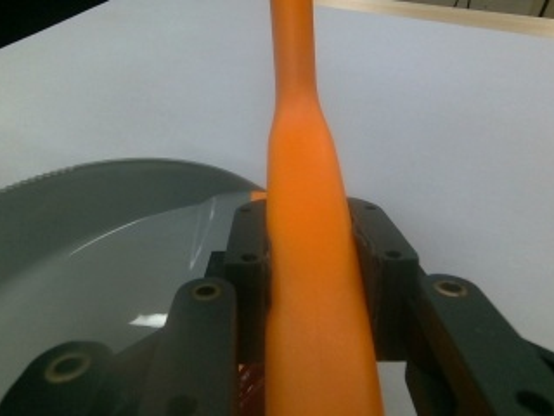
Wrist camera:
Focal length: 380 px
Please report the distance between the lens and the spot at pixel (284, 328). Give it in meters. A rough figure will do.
~0.08 m
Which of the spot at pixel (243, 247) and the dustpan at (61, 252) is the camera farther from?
the dustpan at (61, 252)
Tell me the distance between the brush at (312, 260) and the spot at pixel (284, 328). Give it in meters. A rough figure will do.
~0.02 m
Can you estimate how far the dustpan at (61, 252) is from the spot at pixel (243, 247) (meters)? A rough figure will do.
~0.14 m
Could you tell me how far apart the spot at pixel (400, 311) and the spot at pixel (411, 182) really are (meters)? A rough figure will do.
~0.13 m
